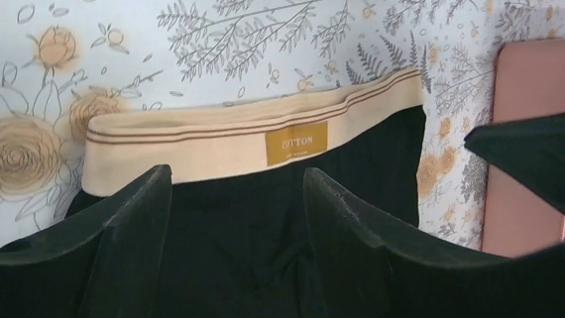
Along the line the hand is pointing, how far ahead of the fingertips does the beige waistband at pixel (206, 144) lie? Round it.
6 centimetres

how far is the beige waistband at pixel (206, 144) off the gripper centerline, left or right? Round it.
2 centimetres left

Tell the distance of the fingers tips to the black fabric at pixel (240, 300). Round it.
14 centimetres

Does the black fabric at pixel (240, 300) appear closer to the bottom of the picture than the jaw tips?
yes

